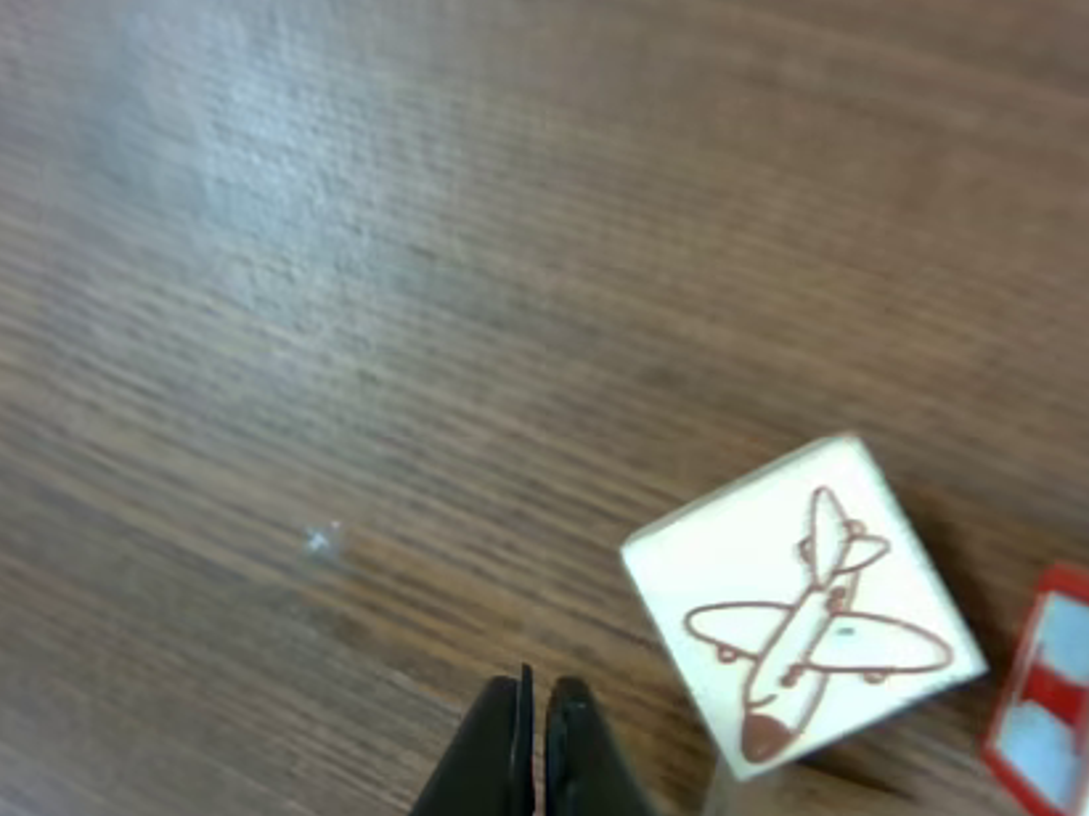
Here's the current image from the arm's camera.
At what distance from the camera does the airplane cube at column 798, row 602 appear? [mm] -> 95
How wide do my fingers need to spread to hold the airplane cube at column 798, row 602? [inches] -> 1.2
